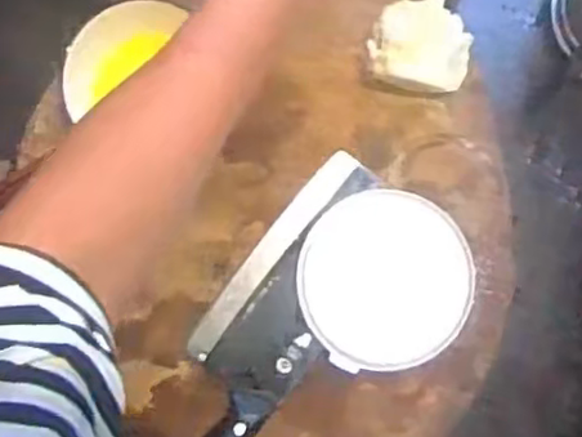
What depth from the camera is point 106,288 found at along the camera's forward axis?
403mm

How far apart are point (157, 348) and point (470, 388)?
0.739ft

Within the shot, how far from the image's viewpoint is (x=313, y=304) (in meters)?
0.582

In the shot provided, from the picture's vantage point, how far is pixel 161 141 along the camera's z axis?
420mm

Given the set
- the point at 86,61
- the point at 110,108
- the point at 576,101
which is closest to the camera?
the point at 110,108

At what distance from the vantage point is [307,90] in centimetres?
61.6

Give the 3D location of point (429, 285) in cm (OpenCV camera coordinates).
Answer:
(10.0, 4.9, 58.9)

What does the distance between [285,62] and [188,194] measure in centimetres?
19.9

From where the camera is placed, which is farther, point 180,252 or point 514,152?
point 514,152

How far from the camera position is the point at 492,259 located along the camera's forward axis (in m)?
0.588

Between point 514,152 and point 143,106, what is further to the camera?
point 514,152

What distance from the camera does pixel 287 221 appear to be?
58.9 centimetres

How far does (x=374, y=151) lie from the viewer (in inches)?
23.54

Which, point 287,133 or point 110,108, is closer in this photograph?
point 110,108

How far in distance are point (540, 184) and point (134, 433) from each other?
383 millimetres

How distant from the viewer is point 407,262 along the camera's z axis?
1.940 ft

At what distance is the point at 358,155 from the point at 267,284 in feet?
0.377

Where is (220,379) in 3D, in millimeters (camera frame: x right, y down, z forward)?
(-50, 115, 578)

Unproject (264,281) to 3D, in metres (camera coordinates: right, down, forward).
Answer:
(-0.019, 0.045, 0.584)

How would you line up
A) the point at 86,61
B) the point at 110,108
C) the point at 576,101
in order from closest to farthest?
the point at 110,108 → the point at 86,61 → the point at 576,101

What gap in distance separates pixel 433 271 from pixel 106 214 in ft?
0.892

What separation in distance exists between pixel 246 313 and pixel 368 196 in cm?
12.2

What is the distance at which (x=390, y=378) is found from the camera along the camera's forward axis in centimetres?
57.8
